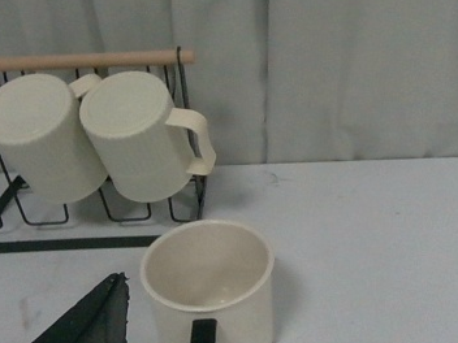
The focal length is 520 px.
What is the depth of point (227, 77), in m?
0.55
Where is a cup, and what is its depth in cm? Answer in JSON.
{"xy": [207, 290], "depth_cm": 44.0}
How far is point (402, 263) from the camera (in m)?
0.48
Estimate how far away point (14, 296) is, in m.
0.45
